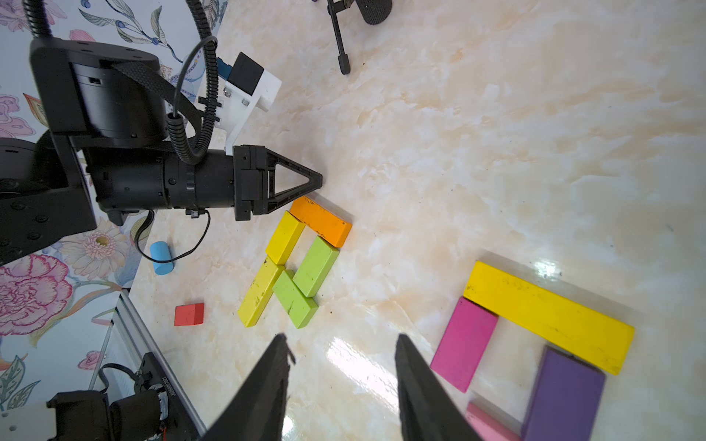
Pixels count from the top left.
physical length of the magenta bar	0.06 m
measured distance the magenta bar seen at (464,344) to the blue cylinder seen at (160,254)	0.53 m
